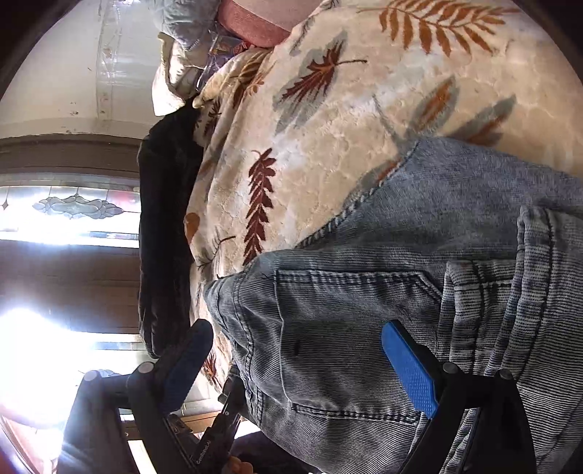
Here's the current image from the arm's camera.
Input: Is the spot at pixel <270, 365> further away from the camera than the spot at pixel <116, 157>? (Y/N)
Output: N
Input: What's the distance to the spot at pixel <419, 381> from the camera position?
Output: 6.7 centimeters
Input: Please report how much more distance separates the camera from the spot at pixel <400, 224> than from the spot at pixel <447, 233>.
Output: 2.5 centimeters
